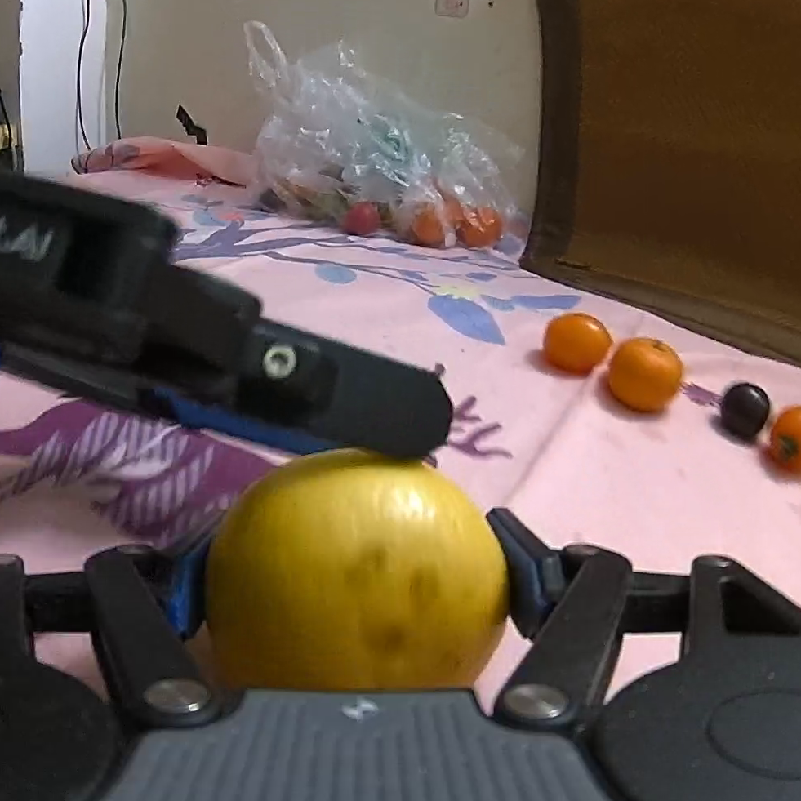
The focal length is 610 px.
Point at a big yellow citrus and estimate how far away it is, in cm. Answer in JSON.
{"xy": [353, 570], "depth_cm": 9.4}
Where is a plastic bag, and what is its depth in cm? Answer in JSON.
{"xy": [349, 153], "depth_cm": 47.8}
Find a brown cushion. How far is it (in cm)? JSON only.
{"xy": [767, 128], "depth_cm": 35.4}
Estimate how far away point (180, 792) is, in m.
0.042
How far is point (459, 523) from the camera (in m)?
0.103
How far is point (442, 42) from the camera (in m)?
0.507
